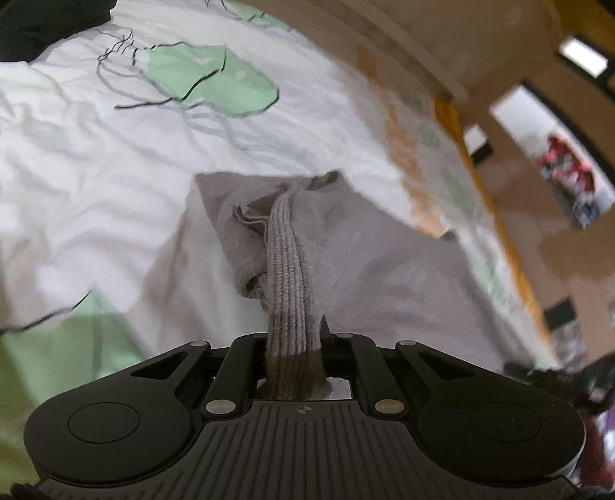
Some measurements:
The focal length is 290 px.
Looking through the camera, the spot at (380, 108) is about 643 millimeters away.
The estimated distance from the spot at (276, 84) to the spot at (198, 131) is 249 millimeters.
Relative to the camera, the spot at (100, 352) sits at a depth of 130 millimeters.
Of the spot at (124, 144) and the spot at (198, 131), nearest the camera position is the spot at (124, 144).
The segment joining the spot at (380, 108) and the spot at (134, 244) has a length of 672 millimeters.
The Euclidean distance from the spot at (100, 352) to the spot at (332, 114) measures 506 millimeters.
